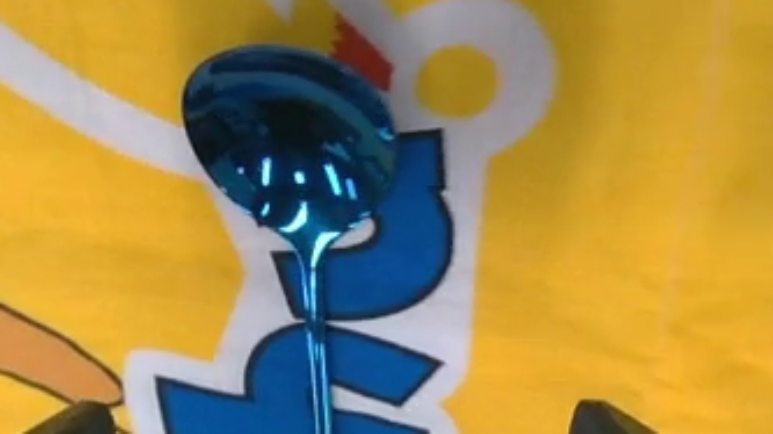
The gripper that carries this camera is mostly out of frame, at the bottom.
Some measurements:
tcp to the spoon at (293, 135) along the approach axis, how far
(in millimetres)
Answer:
44
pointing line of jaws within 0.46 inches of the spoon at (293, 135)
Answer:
nope
